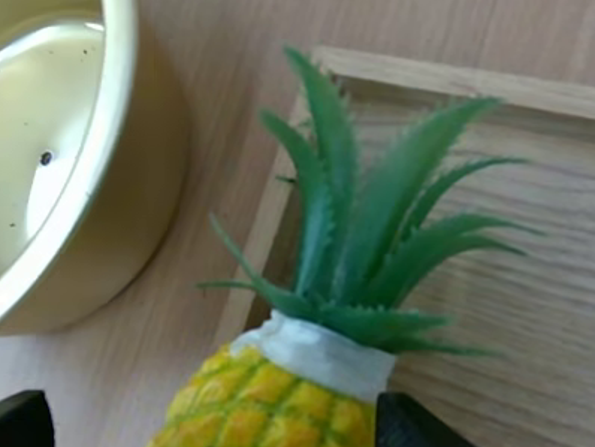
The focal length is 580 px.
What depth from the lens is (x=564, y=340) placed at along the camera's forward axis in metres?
0.152

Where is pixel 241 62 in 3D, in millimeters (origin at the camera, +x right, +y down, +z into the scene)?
(-21, -59, 216)

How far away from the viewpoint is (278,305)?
128 millimetres

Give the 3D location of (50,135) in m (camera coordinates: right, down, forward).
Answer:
(-0.100, -0.035, 0.232)

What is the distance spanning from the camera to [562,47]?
180 millimetres

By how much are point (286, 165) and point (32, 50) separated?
14.0 cm

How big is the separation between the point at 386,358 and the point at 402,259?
2.2 centimetres

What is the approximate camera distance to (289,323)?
0.414ft

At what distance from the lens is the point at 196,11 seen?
0.227 metres

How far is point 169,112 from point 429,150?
0.096 metres

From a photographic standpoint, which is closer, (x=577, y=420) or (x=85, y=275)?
(x=577, y=420)

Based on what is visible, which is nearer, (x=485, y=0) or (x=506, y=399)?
(x=506, y=399)

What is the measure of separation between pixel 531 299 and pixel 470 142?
1.90 inches

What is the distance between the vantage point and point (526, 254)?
160 mm

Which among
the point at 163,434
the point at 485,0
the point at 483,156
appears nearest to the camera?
the point at 163,434

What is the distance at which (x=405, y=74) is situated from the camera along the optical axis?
168mm

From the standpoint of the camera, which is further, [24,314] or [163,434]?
[24,314]

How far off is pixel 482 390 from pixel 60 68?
0.201 meters

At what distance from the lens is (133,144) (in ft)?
0.517

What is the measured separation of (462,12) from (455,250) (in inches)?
3.83

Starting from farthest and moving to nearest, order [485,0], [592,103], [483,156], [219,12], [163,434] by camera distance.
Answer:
[219,12] > [485,0] > [483,156] > [592,103] > [163,434]

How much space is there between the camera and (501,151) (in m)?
0.169

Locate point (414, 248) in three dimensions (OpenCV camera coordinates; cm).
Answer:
(2.6, 0.6, 12.8)
